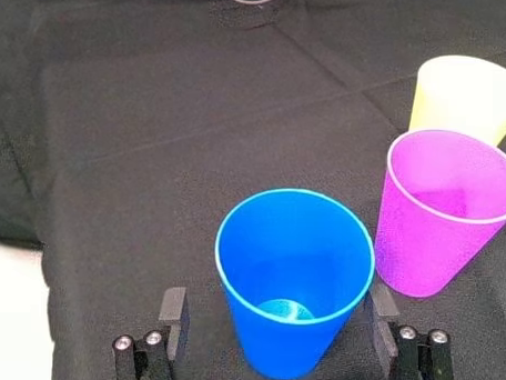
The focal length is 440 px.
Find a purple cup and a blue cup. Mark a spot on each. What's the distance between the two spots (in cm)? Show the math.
Purple cup: pixel (455, 188), depth ≈ 24.6 cm
Blue cup: pixel (294, 257), depth ≈ 22.4 cm
Offset in the image plane ≈ 9.9 cm
Depth offset = 24.6 - 22.4 = 2.2 cm
Total distance = sqrt(offset in the image plane^2 + depth offset^2) = sqrt(9.9^2 + 2.2^2) = 10.1 cm
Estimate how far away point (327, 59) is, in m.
0.434
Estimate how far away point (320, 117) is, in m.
0.368
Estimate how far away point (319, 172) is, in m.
0.321
